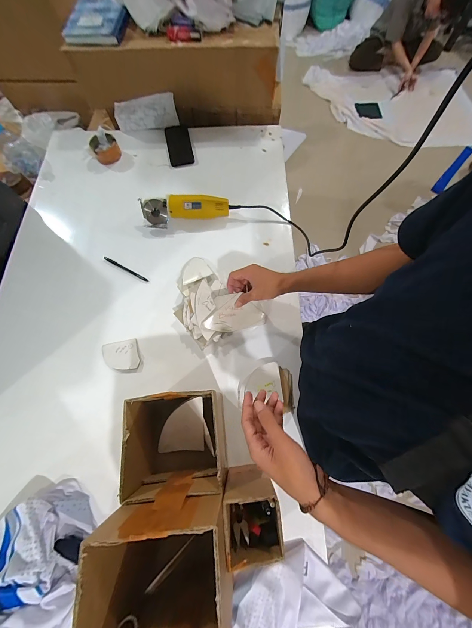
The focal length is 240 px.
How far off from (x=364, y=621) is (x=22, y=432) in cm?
146.2

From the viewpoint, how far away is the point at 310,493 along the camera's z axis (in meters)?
0.29

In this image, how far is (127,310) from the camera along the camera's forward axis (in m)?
0.66

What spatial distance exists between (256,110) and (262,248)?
51.7 cm

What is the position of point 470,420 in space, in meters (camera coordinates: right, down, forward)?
(0.174, 0.079, 0.180)

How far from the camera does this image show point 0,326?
23.47 inches

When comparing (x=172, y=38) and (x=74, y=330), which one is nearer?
(x=74, y=330)

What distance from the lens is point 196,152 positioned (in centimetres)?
80.1

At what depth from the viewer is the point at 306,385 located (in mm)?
449

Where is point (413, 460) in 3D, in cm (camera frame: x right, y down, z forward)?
(16.2, 13.4, 22.2)

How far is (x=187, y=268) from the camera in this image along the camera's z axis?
2.092 feet

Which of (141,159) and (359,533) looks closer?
(359,533)

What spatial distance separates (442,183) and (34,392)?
2337mm

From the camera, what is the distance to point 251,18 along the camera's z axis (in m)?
0.73

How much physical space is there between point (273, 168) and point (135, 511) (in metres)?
0.92

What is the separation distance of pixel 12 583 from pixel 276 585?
42.9cm

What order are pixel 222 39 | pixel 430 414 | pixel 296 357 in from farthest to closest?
1. pixel 222 39
2. pixel 296 357
3. pixel 430 414

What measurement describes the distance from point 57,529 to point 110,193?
2.816 feet

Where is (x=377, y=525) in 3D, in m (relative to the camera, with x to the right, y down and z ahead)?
(0.166, 0.248, 0.286)

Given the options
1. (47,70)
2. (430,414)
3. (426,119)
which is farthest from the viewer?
(426,119)

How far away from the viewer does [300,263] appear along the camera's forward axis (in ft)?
4.97

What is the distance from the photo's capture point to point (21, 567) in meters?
0.40

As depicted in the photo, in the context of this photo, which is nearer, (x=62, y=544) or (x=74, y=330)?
(x=62, y=544)
